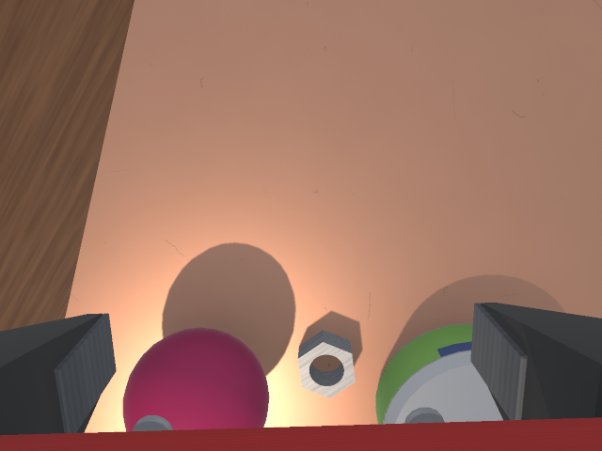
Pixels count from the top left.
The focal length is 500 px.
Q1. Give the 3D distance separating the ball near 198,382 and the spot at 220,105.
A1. about 119 millimeters

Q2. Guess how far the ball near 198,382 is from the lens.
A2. about 196 millimeters

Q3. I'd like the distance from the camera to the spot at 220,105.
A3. about 224 millimeters

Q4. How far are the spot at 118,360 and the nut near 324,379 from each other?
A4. about 105 millimeters

